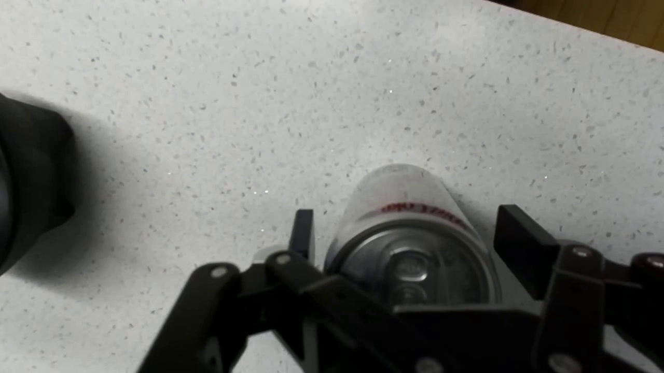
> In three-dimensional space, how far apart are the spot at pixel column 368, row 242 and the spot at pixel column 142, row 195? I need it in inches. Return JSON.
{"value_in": 7}
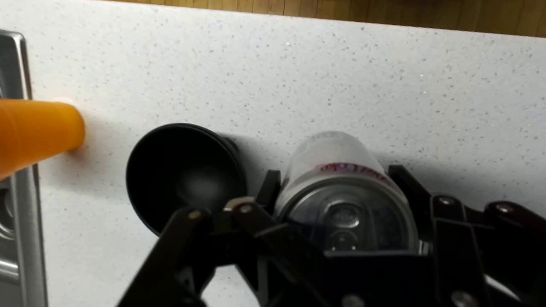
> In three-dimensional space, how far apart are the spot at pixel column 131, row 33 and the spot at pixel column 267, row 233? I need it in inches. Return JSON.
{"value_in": 13}
